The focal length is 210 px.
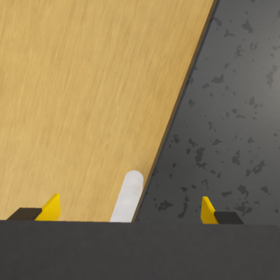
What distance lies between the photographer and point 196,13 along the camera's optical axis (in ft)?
2.836

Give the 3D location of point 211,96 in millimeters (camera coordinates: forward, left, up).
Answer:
(183, -63, 39)

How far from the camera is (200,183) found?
0.653 feet

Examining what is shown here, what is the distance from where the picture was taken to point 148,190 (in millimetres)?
204

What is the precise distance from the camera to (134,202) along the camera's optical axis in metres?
0.717

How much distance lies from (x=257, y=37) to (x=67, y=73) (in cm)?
90.2

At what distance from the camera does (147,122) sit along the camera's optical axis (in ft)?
3.164

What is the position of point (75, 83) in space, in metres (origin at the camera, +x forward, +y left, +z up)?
(0.949, 0.285, 0.249)

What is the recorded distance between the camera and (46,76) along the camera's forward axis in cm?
95.1

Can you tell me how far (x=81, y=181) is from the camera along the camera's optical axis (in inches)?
40.88

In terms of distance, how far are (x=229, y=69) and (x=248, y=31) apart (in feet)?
0.109

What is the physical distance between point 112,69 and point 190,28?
37.3 cm

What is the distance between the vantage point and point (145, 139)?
98.0 centimetres

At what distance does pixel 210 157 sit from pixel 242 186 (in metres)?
0.043

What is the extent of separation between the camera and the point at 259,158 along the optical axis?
19.1 cm

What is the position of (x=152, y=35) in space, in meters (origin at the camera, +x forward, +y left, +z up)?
(0.891, -0.055, 0.443)
